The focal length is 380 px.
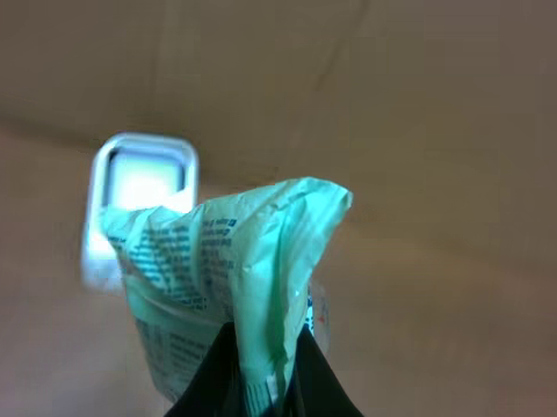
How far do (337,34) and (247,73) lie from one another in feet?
0.279

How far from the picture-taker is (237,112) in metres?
0.376

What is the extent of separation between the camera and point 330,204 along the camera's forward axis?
0.268 ft

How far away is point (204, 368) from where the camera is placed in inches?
2.71

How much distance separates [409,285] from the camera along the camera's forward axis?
0.466 m

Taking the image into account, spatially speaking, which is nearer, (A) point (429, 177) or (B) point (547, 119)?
(B) point (547, 119)

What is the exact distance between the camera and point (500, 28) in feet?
0.906

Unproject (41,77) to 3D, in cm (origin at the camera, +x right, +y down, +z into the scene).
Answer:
(-23.1, -12.8, 35.9)

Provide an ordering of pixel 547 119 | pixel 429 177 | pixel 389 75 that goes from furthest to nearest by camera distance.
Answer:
pixel 429 177, pixel 547 119, pixel 389 75

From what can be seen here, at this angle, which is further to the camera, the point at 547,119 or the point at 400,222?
the point at 400,222

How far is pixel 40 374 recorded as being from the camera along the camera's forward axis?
1.019ft

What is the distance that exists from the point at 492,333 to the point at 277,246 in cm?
49.5

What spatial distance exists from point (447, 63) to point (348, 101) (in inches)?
3.40

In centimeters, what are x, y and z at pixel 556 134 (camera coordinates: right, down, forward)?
(26.5, -7.0, 36.0)

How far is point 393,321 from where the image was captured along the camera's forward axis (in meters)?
0.435

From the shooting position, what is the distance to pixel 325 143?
40.1cm

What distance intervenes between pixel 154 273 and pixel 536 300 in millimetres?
569
